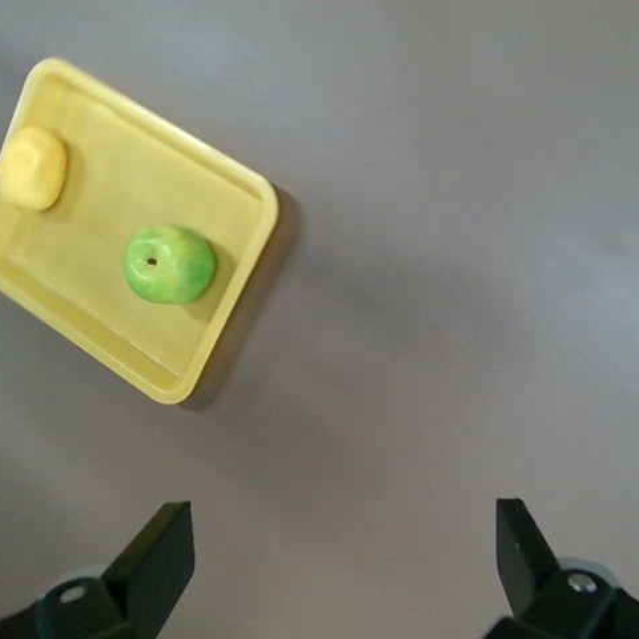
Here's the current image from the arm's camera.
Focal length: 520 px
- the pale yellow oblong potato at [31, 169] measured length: 3in
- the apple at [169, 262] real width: 3in
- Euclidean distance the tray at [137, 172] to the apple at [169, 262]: 6in
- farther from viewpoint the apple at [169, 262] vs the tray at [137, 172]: the tray
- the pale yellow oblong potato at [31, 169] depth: 21in
